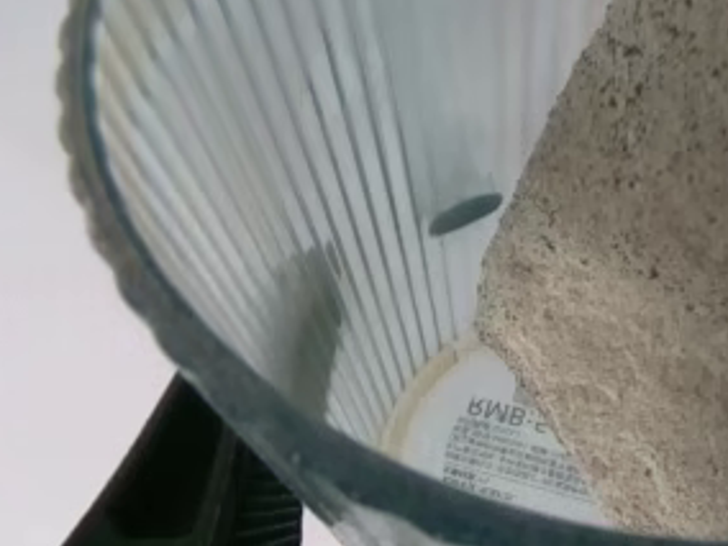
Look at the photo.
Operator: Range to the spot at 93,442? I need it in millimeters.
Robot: about 425 millimeters
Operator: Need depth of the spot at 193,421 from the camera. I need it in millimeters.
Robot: about 92 millimeters
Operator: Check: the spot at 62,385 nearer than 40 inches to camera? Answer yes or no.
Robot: yes
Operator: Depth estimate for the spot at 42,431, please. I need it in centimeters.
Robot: about 42.4 centimeters
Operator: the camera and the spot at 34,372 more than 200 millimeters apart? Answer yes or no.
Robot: yes
